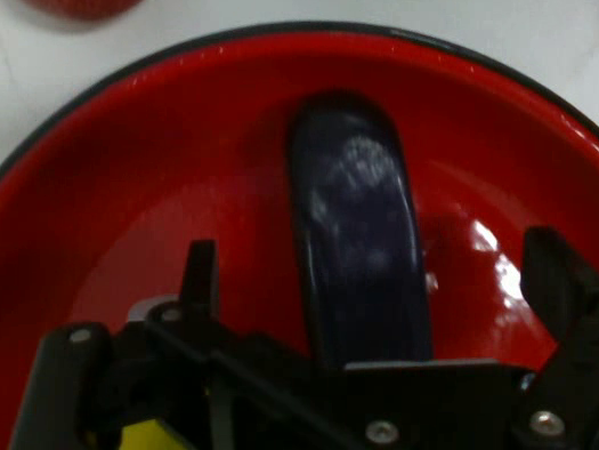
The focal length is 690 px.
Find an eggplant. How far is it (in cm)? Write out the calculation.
Position in the image: (357, 226)
Opposite edges: (293, 238), (416, 222)
Size in the image = sqrt((416 - 293)^2 + (238 - 222)^2) = 124 px
Physical size: about 3.4 cm
Depth = focal length * physical size / size in the image = 690 * 3.4 / 124 = 18.9 cm
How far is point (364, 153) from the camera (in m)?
0.190
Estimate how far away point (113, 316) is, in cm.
23.2
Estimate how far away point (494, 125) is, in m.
0.206
